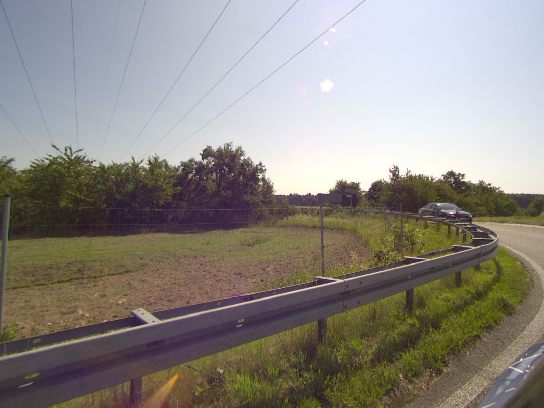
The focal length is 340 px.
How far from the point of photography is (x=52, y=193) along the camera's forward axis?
22.9 metres

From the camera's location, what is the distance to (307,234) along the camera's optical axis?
22806mm

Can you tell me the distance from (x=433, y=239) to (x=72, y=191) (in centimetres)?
2183

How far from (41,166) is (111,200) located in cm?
492

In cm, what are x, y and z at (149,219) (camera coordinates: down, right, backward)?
(123, -991, -2673)

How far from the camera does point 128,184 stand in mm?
24646

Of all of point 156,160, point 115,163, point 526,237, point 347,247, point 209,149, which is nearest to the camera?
point 526,237

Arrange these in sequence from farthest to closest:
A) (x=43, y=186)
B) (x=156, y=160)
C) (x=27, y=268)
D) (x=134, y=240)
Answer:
(x=156, y=160) > (x=43, y=186) > (x=134, y=240) > (x=27, y=268)

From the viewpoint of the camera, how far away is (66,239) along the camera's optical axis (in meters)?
19.4

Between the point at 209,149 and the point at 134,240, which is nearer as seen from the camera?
the point at 134,240

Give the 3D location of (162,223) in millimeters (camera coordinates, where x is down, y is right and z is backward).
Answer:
(1597, -9099, -27528)

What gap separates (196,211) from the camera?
118ft

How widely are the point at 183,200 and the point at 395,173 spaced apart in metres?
39.7

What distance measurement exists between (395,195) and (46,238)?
1910 inches

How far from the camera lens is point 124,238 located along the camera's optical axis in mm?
20230

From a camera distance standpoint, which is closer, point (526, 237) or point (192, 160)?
point (526, 237)

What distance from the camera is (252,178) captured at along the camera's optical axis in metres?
30.9

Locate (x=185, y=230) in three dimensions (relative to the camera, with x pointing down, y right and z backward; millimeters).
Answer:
(2009, -6931, -26459)

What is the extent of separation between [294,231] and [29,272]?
678 inches

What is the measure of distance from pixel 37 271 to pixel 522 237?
725 inches

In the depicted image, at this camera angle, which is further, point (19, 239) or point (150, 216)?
point (150, 216)

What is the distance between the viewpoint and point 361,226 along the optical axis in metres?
22.0

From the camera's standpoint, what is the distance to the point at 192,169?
30.6 metres
